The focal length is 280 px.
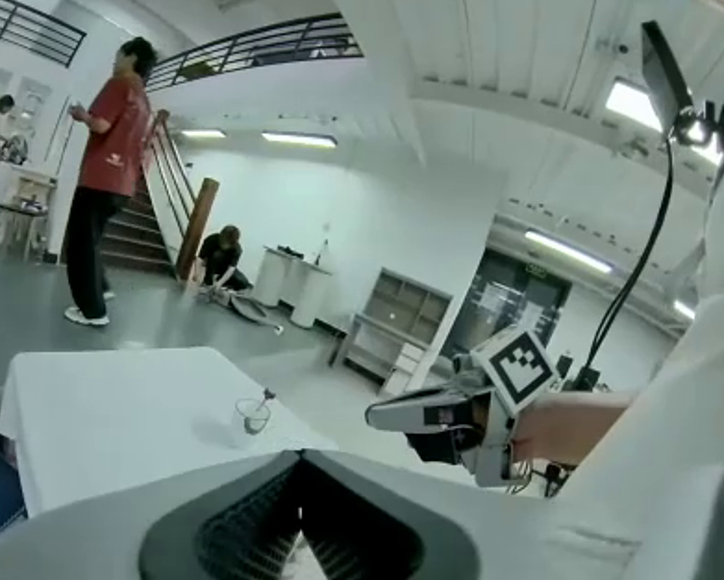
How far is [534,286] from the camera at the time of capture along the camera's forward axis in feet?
16.692

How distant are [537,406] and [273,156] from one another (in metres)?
4.776

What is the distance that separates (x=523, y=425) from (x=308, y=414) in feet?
6.714

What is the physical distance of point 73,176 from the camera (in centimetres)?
154.6

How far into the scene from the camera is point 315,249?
12.356 ft

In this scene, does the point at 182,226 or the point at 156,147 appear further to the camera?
the point at 156,147

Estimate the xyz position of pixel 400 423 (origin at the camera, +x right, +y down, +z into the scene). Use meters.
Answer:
(0.042, 0.133, 0.265)

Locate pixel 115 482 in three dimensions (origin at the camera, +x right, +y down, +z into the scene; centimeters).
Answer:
(-37.6, 30.5, 27.2)

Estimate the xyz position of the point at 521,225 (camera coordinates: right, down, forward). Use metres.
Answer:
(2.338, -0.956, 3.945)

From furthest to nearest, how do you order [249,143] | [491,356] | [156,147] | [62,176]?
[249,143]
[156,147]
[62,176]
[491,356]

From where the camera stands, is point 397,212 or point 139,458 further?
point 397,212

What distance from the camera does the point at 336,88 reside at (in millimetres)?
2616

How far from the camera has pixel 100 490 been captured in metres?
0.244

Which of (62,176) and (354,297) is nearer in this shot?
(62,176)

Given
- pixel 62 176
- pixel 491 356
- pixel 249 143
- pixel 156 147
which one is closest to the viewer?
pixel 491 356

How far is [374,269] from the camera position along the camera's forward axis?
3.520 meters

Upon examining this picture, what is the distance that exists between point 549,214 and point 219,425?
14.634 feet

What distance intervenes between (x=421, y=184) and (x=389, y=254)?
3.197 ft

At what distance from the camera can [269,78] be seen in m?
2.832

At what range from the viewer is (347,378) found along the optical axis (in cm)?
306.3

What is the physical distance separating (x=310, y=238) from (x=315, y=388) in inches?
83.67

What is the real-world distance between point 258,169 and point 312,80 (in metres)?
1.944

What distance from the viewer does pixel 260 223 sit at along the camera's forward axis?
4057 mm
